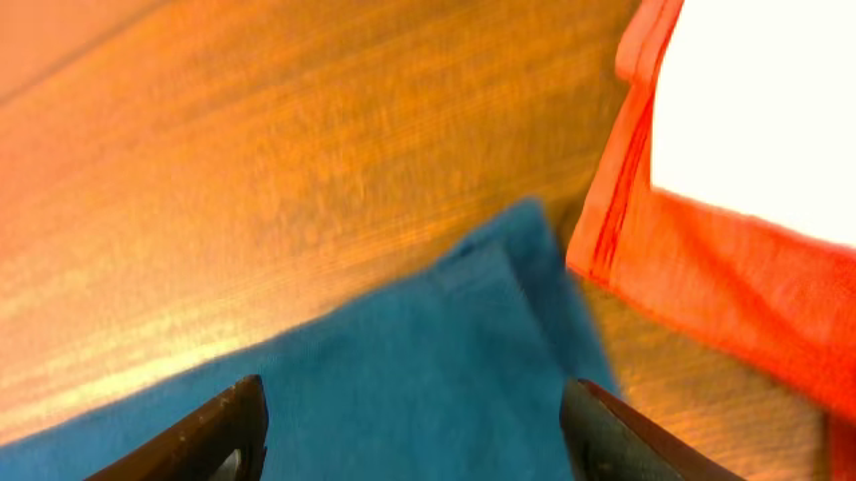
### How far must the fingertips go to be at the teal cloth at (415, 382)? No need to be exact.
approximately 6 cm

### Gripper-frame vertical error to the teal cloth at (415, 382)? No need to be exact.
down by 4 cm

